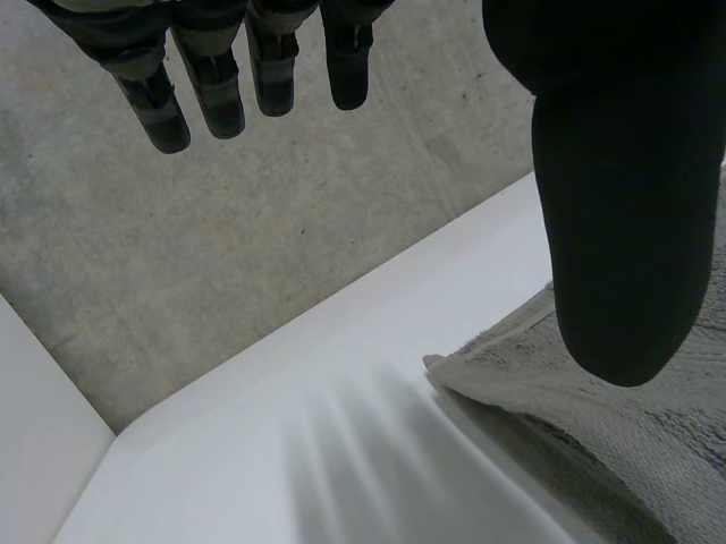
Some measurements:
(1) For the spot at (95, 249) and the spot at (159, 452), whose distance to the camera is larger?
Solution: The spot at (95, 249).
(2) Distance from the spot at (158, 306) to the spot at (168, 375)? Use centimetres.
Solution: 10 cm.
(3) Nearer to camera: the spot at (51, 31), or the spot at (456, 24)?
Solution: The spot at (51, 31).
